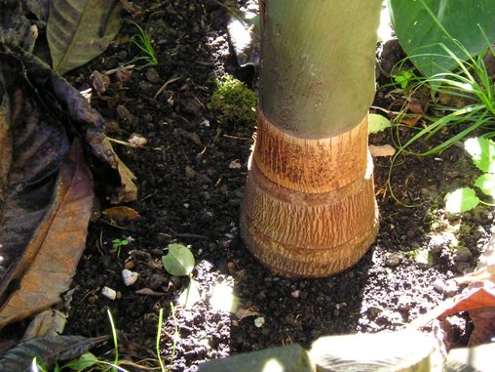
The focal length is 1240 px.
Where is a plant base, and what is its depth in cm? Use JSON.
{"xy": [309, 202], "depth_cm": 113.9}
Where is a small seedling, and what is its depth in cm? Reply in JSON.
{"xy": [491, 181], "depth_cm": 114.4}
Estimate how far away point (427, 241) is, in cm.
122.3
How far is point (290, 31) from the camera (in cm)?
102.2
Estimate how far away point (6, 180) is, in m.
1.20
